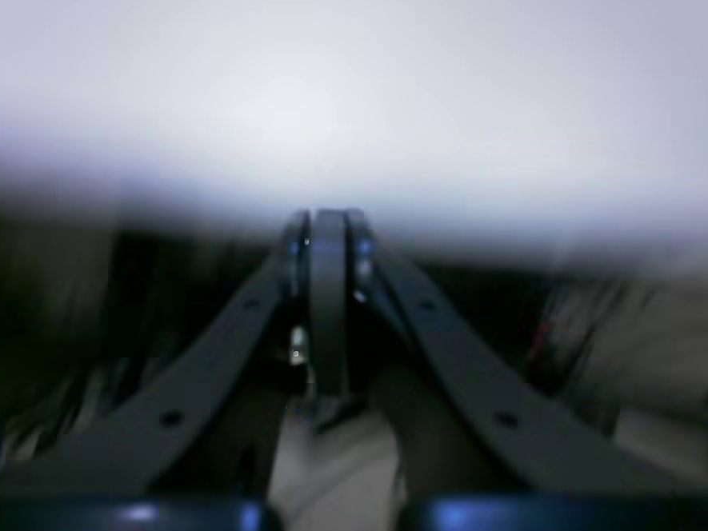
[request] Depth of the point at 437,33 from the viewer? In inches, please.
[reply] 5.9 in
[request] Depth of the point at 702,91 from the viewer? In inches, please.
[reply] 6.7 in
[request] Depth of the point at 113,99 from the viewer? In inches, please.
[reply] 5.8 in
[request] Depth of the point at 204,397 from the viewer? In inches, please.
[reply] 2.4 in
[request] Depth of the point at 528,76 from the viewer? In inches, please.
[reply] 6.2 in
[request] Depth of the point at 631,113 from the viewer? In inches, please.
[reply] 6.5 in
